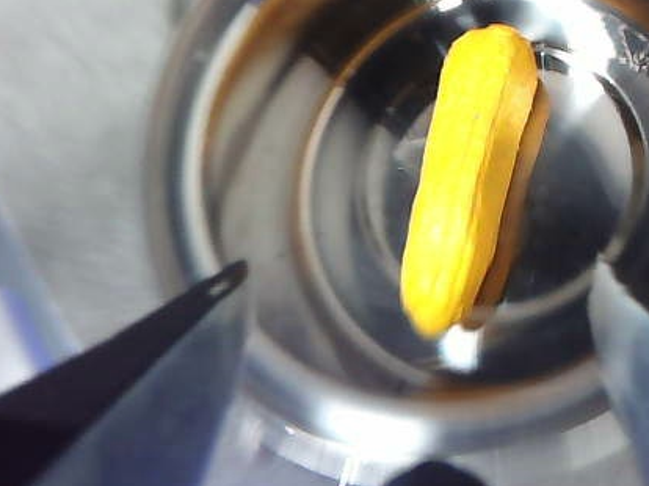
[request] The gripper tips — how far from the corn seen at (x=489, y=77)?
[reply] I estimate 6.8 inches.
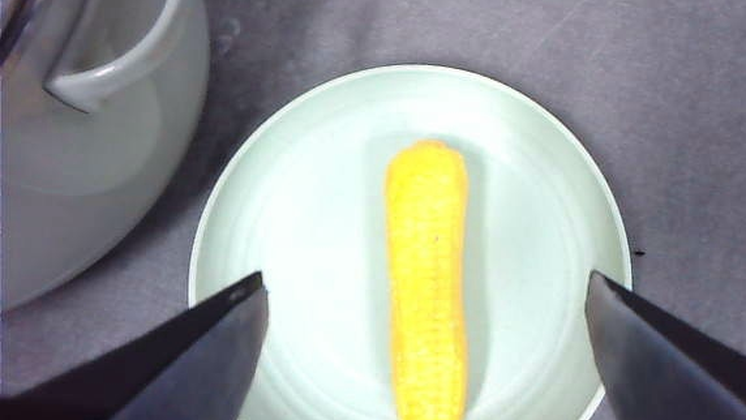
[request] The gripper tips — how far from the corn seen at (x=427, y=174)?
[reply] I estimate 5.4 inches.
